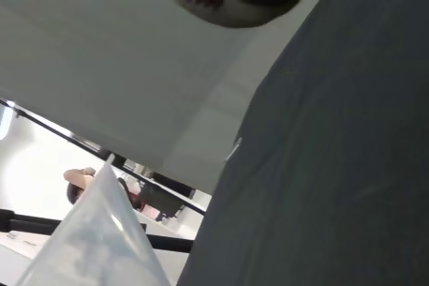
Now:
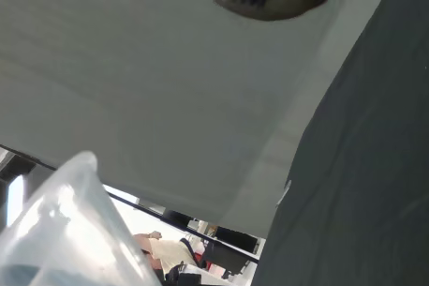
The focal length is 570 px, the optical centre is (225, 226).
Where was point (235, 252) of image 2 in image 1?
[173, 197]
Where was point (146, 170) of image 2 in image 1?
[87, 106]
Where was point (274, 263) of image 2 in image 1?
[221, 221]
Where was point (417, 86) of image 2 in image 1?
[378, 72]
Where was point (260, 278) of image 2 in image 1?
[206, 234]
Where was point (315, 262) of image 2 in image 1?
[265, 228]
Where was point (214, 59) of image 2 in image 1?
out of view
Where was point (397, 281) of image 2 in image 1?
[348, 262]
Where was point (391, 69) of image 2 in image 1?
[352, 47]
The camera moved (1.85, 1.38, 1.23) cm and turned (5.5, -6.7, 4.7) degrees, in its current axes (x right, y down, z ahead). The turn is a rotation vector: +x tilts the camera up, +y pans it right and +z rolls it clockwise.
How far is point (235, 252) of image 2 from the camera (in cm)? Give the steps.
Same point in image 1: (173, 197)
Lens distortion: small
With the camera's turn undone = (173, 197) rotated by (-5.5, 6.7, -4.7) degrees = (240, 253)
Parallax in x = 240 - 235 = 5 px, too small to triangulate
Depth by eye: about 478.1 cm
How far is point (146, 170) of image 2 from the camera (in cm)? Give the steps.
Same point in image 1: (87, 106)
Lens distortion: small
With the camera's turn undone = (87, 106) rotated by (-5.5, 6.7, -4.7) degrees = (151, 173)
Parallax in x = 151 - 146 = 5 px, too small to triangulate
Depth by eye: about 206.3 cm
